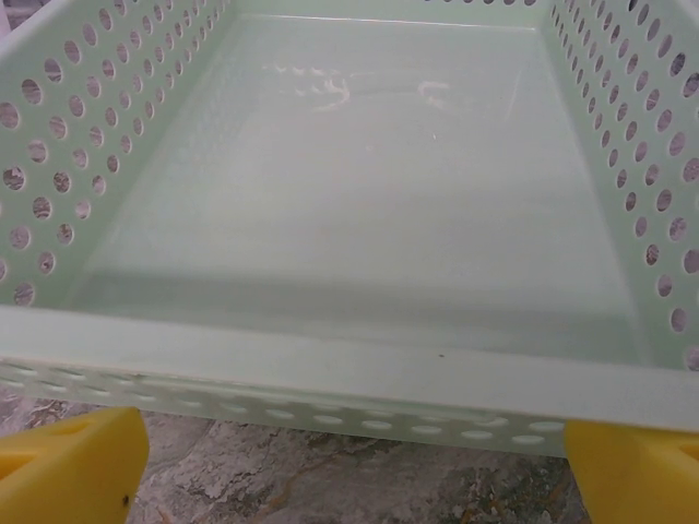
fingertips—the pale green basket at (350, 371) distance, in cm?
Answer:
1.8
